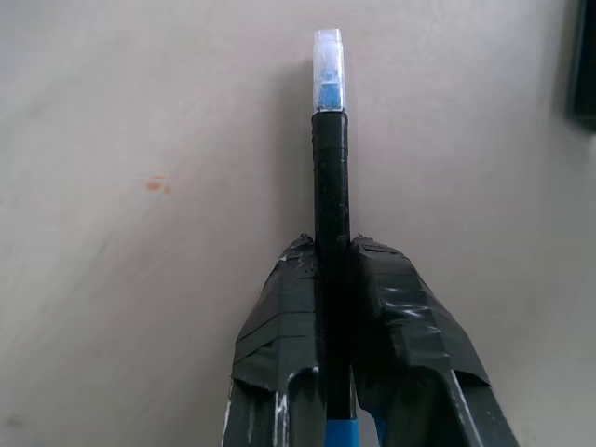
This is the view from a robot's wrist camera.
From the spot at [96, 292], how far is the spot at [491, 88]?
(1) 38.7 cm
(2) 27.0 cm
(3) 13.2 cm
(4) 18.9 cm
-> (3) 13.2 cm
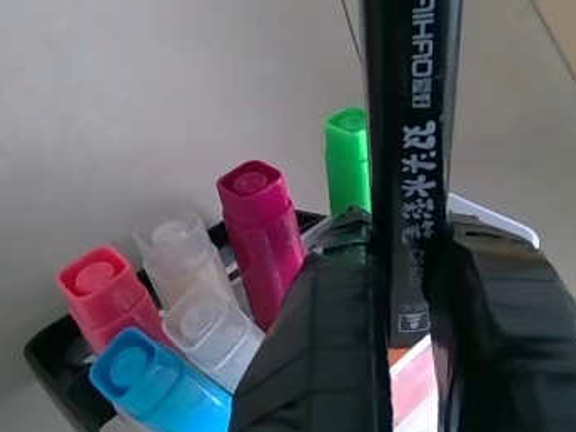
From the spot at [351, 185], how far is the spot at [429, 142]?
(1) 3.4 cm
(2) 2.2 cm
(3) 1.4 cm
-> (1) 3.4 cm
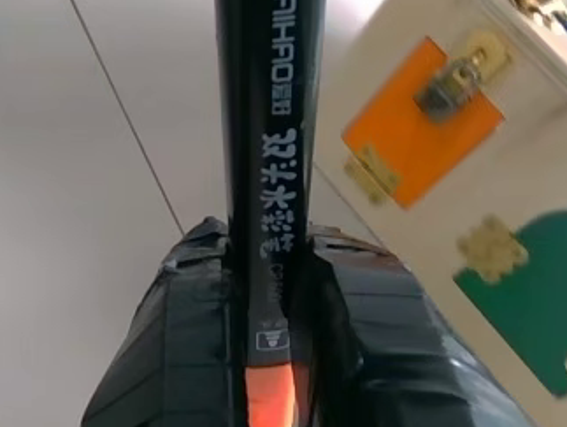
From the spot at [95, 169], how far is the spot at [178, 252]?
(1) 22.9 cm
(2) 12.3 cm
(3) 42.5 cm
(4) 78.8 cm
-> (1) 22.9 cm
